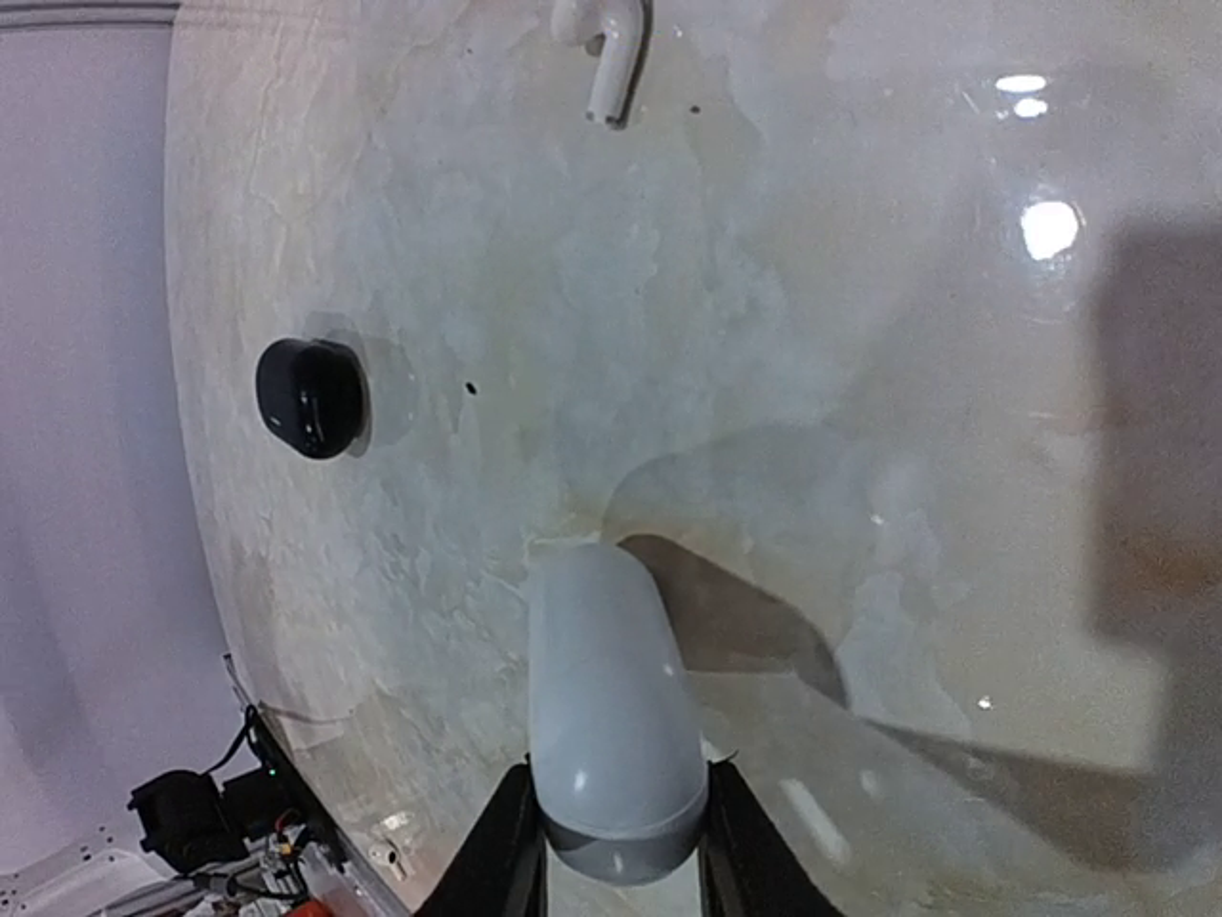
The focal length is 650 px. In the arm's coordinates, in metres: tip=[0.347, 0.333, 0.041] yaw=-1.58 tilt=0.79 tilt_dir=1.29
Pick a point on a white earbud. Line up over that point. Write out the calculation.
White earbud: at (617, 65)
Where the gripper would land: (750, 694)
Offset right in the picture ~ -0.030 m
Offset up in the picture ~ 0.120 m
Picture right, in the arm's axes = (cos(yaw), sin(yaw)) = (cos(-1.58), sin(-1.58)) = (-0.009, -1.000)
Picture up, in the arm's axes = (-sin(yaw), cos(yaw)) = (1.000, -0.009)
Move = offset right * picture right + offset up * picture up = -0.030 * (-0.009, -1.000) + 0.120 * (1.000, -0.009) = (0.120, 0.029) m
New position = tip + move = (0.347, 0.333) + (0.120, 0.029) = (0.467, 0.362) m
Length of the move = sqrt(0.120**2 + 0.029**2) = 0.123 m
Lined up before moving (within 0.02 m)? 0.123 >= 0.02, so no
